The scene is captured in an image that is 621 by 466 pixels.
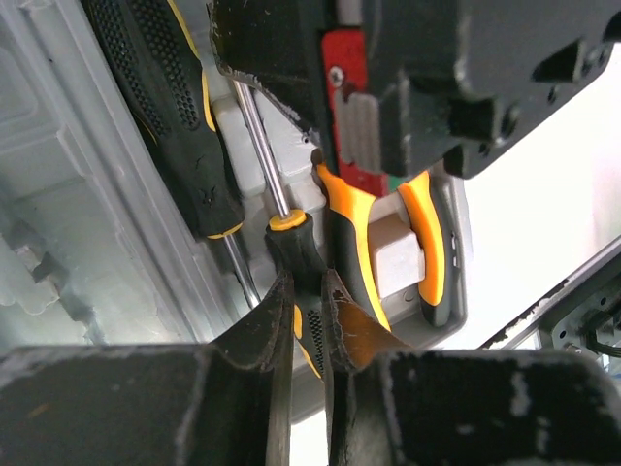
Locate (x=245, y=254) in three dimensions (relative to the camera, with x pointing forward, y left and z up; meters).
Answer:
(0.148, 0.027, -0.008)

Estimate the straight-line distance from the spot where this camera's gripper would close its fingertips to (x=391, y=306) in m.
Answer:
0.06

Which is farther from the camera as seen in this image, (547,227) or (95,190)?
(547,227)

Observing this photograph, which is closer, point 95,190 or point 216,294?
point 95,190

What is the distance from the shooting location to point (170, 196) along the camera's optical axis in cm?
12.3

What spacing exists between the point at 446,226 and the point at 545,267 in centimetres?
11.4

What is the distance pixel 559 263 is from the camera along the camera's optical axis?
24.4 centimetres

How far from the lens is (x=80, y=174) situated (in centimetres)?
11.7

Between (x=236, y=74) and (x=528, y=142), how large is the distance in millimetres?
167

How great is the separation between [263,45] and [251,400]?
7.3cm

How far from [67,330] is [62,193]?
0.159ft

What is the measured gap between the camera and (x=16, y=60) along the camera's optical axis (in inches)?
4.22

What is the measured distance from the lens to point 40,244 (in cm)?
12.1

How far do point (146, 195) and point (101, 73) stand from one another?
0.04 metres

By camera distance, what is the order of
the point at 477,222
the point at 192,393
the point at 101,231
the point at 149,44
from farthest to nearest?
the point at 477,222
the point at 101,231
the point at 149,44
the point at 192,393

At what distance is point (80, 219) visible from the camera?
0.402 ft

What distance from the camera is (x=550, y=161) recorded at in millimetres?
211

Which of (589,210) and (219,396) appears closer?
(219,396)

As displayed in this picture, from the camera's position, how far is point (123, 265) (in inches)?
5.14

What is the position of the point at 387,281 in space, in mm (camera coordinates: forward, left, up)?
(167, -33, -21)

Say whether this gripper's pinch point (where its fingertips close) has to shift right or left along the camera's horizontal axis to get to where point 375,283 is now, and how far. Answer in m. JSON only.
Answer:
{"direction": "right", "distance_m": 0.030}

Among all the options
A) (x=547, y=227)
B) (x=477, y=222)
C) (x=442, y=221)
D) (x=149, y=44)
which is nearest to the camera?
(x=149, y=44)

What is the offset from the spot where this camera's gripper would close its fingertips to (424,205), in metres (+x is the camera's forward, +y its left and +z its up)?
(0.010, -0.049, 0.030)

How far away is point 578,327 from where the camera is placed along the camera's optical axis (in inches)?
10.62

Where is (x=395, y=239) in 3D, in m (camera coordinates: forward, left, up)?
(0.161, -0.035, -0.002)

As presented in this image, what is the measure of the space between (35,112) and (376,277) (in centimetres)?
13.3

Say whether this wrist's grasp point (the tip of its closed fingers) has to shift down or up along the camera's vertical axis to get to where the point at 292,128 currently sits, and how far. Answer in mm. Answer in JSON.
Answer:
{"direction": "up", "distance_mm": 55}
